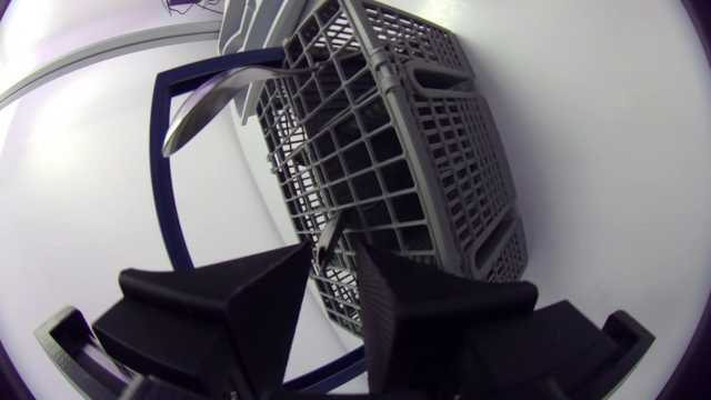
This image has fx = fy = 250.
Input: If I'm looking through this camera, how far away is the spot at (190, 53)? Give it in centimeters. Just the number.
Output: 89.7
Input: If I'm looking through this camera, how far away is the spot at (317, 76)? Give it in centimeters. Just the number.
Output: 12.9
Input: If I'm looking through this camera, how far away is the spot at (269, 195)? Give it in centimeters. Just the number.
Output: 61.1
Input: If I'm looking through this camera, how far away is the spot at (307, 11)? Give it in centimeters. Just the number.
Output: 30.8
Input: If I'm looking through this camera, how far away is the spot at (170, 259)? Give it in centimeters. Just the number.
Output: 9.3
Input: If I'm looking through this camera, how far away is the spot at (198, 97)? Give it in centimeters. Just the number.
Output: 8.9
